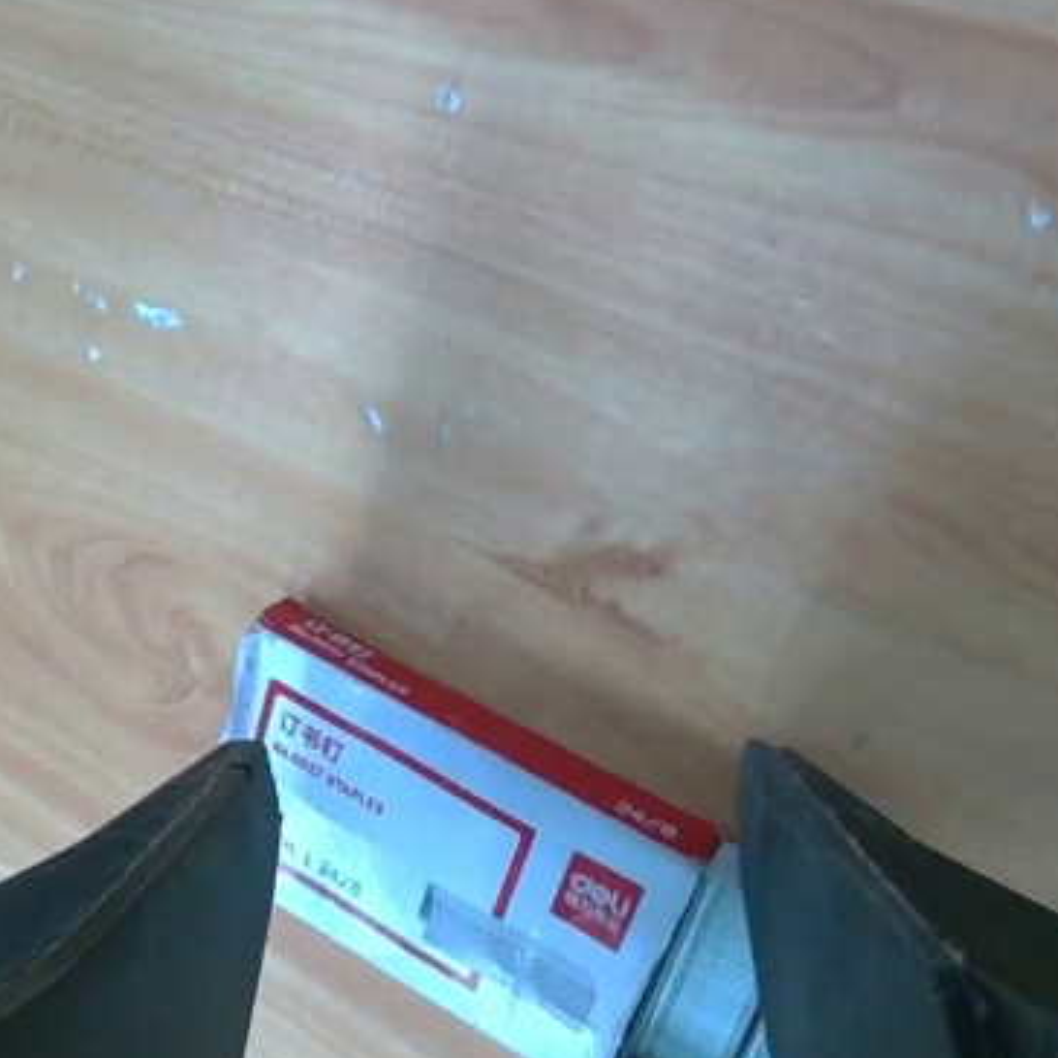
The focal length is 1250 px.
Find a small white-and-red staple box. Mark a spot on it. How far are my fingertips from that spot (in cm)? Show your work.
Where the fingertips would meet: at (502, 773), depth ≈ 14.9 cm
Small white-and-red staple box: at (481, 824), depth ≈ 15.9 cm
Forward = object depth - fingertip depth = 15.9 - 14.9 = 1.0 cm
Right of the fingertips ≈ -0.3 cm
Down from the fingertips ≈ 0.8 cm
Straight-line distance = √(forward² + right² + down²) = √(1.0² + (-0.3)² + 0.8²) = 1.3 cm
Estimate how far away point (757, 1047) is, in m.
0.154
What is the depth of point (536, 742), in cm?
16.3
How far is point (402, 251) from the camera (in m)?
0.157
